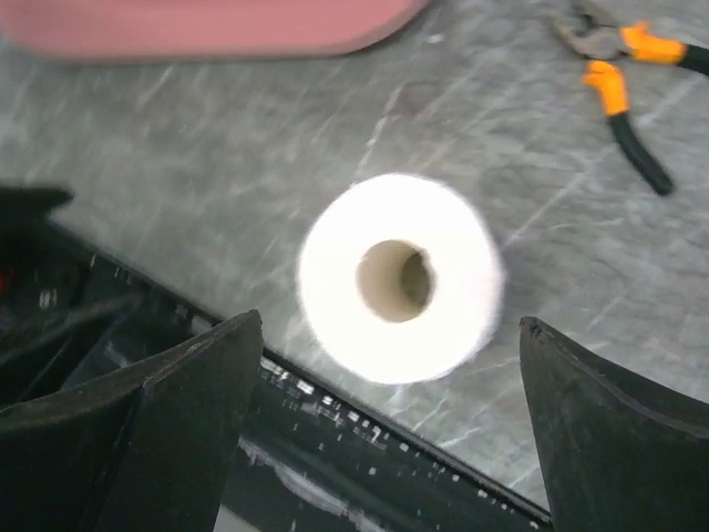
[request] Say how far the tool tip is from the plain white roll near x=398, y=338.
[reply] About 8.7 cm.
